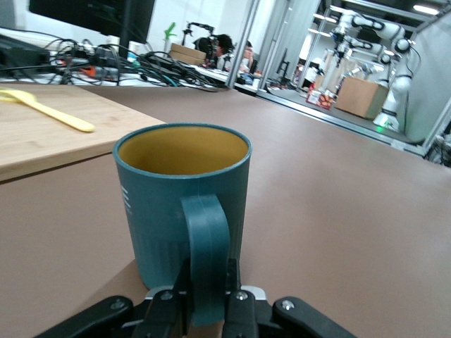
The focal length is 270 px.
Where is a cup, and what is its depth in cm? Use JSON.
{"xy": [190, 181], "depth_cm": 13.0}
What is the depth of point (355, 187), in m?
0.537
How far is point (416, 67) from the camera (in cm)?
229.4
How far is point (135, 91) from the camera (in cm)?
74.2
